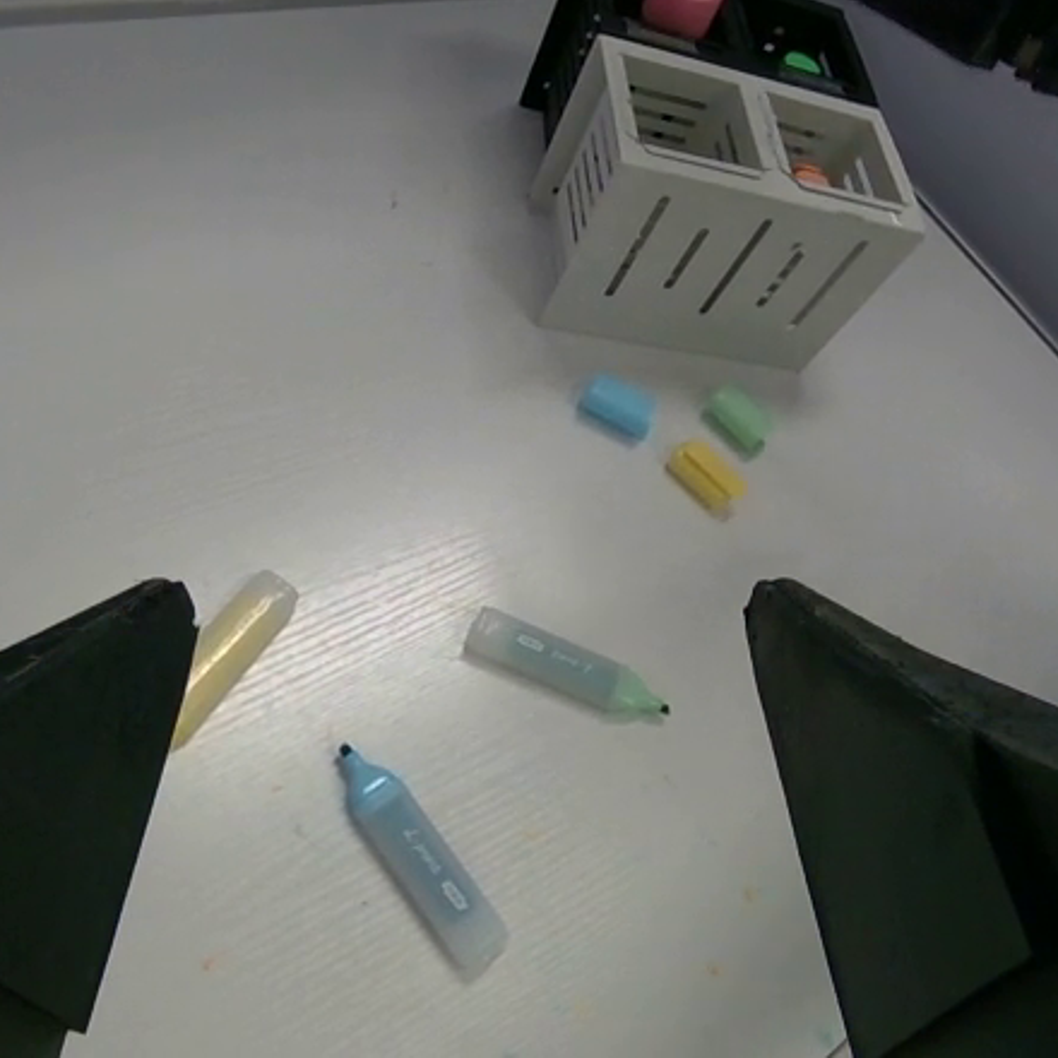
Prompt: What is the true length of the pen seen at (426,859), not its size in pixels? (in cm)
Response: 10 cm

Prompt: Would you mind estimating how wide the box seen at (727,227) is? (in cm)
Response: 23 cm

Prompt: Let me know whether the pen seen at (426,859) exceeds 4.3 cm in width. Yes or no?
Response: no

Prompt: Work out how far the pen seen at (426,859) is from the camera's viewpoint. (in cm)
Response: 38 cm

